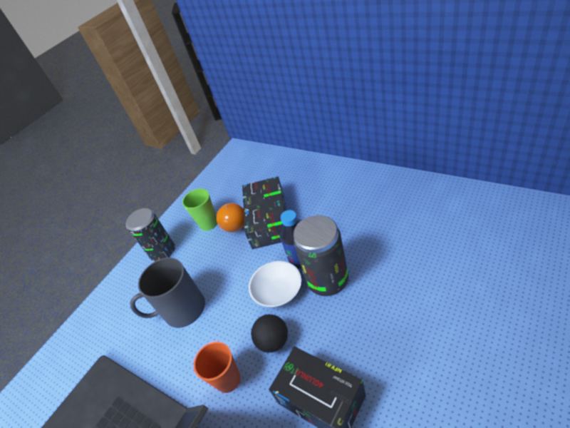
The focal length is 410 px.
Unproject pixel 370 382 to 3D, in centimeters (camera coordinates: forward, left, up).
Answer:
(66.3, -13.9, -27.5)

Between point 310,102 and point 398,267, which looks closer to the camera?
point 398,267

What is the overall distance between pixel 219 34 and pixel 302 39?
23.0 cm

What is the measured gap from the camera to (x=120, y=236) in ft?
7.05

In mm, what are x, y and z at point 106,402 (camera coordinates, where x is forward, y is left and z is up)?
(728, 320, -338)

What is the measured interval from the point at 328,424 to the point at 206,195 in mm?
575

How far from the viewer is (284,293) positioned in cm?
81.3

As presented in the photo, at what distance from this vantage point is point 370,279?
2.609 ft

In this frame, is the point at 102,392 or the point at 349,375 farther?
the point at 102,392

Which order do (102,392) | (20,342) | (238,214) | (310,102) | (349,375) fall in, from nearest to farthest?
(349,375) → (102,392) → (238,214) → (310,102) → (20,342)

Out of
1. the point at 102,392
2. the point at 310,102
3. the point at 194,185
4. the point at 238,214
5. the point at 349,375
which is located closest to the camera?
the point at 349,375

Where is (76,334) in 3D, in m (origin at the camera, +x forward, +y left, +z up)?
(0.862, 0.442, -0.256)

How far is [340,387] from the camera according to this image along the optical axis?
0.60 m

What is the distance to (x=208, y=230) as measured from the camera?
0.99 meters

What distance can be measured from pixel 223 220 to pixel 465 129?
0.55 m

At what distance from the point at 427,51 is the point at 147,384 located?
0.80 metres

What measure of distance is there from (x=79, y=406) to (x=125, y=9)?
5.894 feet

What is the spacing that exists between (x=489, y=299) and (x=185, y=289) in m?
0.55

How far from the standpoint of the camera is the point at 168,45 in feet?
8.23

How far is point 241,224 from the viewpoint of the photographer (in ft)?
3.07

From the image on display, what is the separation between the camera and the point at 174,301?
758mm

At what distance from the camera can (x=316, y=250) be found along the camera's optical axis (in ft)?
2.26

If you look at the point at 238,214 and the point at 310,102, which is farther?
the point at 310,102
